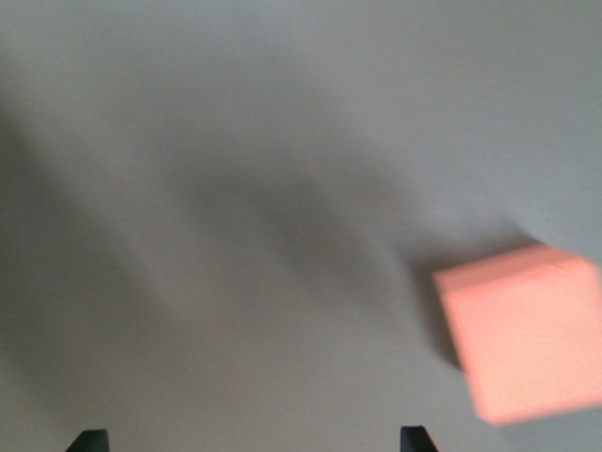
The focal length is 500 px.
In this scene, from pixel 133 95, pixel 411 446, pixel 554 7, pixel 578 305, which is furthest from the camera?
pixel 133 95

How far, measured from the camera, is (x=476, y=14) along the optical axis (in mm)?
264

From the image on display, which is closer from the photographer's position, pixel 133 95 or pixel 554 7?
pixel 554 7

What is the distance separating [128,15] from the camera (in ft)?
0.991

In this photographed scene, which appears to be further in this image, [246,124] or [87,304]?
[87,304]

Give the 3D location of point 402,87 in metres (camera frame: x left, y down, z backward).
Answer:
(-0.055, -0.075, -0.273)

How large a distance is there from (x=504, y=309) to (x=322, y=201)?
11.5cm

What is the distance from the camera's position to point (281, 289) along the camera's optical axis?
0.953ft

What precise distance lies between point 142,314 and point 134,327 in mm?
10

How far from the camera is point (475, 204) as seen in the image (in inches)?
10.54

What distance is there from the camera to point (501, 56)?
0.861 ft

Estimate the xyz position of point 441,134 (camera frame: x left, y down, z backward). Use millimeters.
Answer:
(-76, -49, -270)

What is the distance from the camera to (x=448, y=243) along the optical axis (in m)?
0.271

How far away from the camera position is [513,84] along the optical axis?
262 millimetres

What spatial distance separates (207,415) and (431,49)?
251 mm

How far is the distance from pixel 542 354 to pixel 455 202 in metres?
0.092

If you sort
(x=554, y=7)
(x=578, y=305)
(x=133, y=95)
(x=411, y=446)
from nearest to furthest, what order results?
(x=411, y=446), (x=578, y=305), (x=554, y=7), (x=133, y=95)

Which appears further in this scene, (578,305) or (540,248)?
(540,248)

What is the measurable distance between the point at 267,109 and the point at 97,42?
11.7cm

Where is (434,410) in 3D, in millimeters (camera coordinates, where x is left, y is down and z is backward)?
(-76, 105, -276)

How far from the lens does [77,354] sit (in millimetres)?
319

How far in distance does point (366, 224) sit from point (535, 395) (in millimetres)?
120

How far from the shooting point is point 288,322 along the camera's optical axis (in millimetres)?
291
